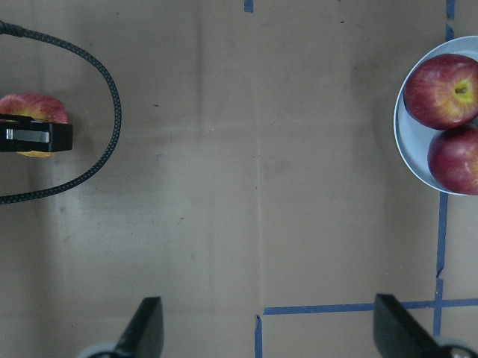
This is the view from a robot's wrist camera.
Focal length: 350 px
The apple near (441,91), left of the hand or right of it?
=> right
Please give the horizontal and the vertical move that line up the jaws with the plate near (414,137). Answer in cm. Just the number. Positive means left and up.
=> -19.4, 8.4
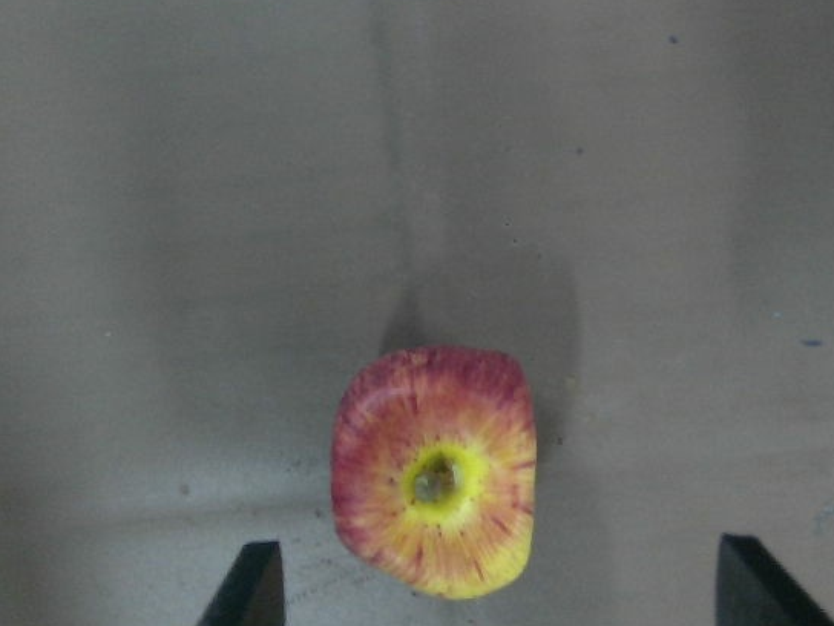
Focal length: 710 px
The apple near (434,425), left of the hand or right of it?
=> left
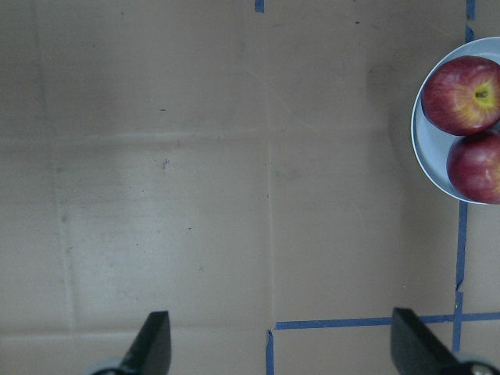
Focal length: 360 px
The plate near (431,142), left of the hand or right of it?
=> right
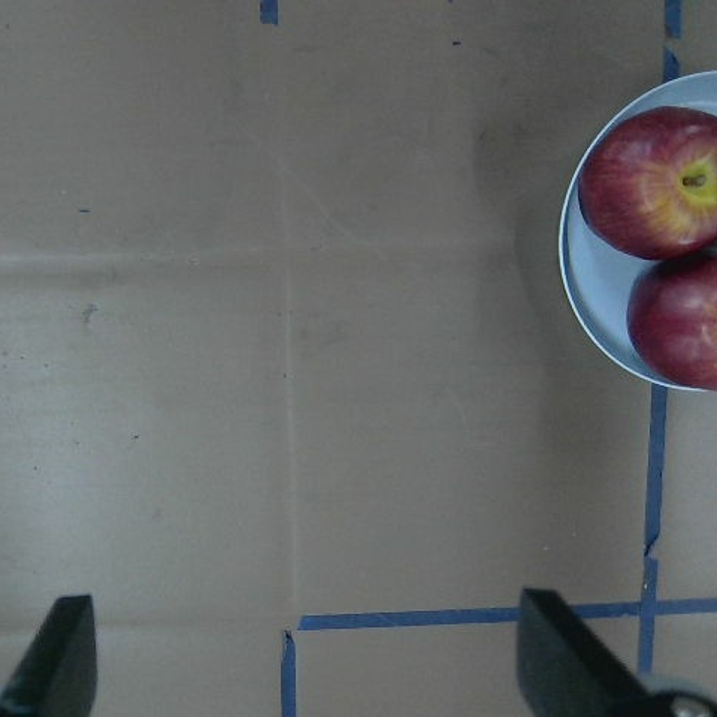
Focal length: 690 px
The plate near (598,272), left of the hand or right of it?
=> right
